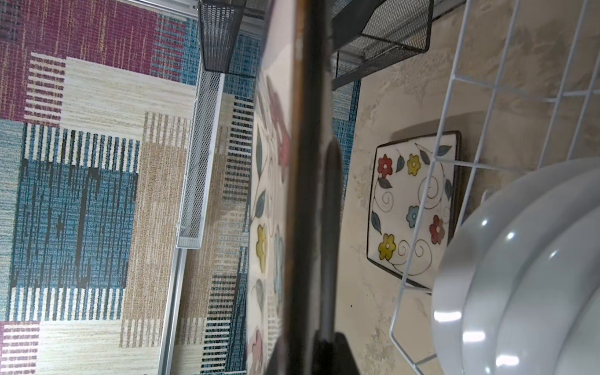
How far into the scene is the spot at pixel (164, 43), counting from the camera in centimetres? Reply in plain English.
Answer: About 69.1cm from the camera.
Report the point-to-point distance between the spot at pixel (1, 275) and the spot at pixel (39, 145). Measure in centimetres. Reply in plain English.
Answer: 26.7cm or so.
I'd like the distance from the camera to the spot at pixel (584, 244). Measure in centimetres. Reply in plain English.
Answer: Somewhere near 13.5cm.
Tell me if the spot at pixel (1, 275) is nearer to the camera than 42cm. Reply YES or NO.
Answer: NO.
